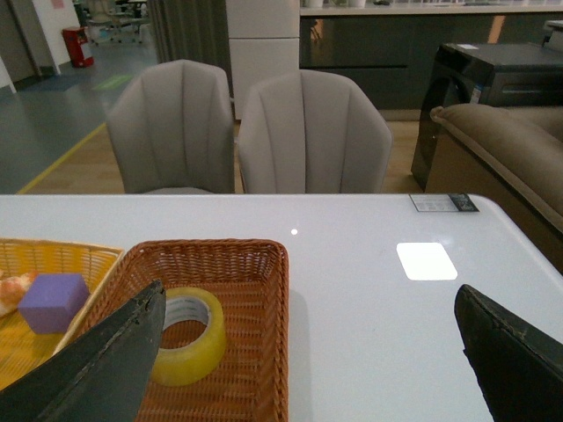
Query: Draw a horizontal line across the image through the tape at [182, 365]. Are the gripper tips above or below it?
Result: Above.
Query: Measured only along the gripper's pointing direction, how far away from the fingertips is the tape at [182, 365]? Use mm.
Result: Approx. 177 mm.
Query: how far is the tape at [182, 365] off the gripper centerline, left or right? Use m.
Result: Left 0.119 m.
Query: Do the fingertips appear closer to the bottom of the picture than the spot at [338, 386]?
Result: No.
